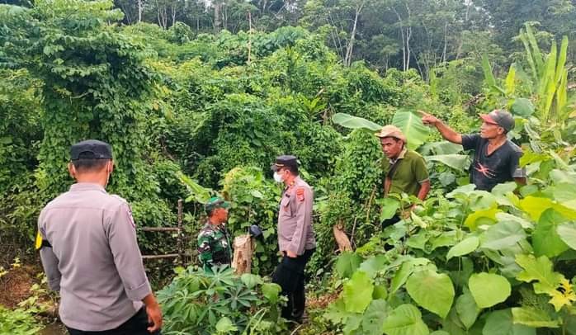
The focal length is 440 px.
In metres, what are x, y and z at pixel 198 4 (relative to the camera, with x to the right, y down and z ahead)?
(-5.20, -9.46, 25.75)

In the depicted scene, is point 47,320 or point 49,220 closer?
point 49,220

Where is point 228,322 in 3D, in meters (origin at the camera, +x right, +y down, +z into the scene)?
(-0.38, 0.99, 2.83)

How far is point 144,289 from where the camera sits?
208 cm

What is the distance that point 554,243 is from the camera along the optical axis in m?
1.64

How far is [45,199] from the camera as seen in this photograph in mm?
5633

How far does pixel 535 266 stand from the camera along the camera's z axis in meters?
1.63

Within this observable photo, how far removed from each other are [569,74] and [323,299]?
12301 millimetres

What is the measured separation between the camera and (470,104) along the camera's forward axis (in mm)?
7453

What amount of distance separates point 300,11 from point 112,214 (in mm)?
25870

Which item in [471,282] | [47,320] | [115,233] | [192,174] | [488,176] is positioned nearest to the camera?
[471,282]

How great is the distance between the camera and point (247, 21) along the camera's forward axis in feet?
78.7

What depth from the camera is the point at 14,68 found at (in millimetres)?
5750

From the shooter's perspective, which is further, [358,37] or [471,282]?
[358,37]

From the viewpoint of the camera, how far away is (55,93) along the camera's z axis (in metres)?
5.61

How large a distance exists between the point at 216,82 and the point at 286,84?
1.54 m

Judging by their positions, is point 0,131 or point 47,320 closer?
point 47,320

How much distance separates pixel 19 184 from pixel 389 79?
8.34 meters

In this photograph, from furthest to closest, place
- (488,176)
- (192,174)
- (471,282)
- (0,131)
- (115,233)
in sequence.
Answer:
1. (192,174)
2. (0,131)
3. (488,176)
4. (115,233)
5. (471,282)

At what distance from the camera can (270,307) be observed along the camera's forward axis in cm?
338

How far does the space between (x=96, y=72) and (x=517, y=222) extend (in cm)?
517

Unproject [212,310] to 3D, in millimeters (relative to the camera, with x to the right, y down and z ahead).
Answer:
(-509, 966, 2992)

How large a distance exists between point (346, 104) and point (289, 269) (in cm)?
633
